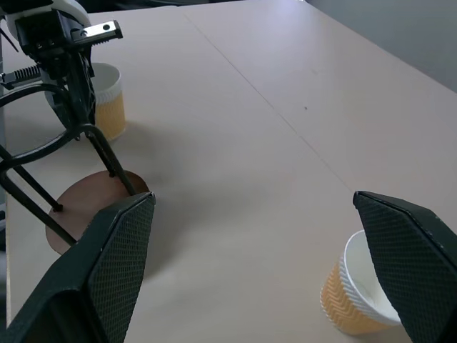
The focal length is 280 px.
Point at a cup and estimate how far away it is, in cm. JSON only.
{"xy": [110, 116], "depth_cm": 36.2}
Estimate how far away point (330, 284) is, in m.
0.251
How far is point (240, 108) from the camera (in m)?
0.466
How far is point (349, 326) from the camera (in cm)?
24.7
